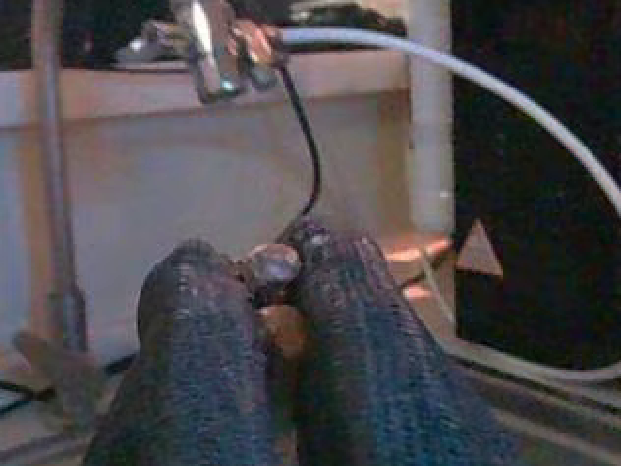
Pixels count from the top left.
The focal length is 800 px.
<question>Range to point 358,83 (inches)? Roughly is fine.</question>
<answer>27</answer>
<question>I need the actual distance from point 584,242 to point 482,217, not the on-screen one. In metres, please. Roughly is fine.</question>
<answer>0.08</answer>
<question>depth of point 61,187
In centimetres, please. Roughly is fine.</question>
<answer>48</answer>
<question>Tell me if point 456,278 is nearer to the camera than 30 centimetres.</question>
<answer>No.</answer>
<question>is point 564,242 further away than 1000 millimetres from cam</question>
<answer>No.</answer>
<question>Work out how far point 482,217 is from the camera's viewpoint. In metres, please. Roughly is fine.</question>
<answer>0.60</answer>
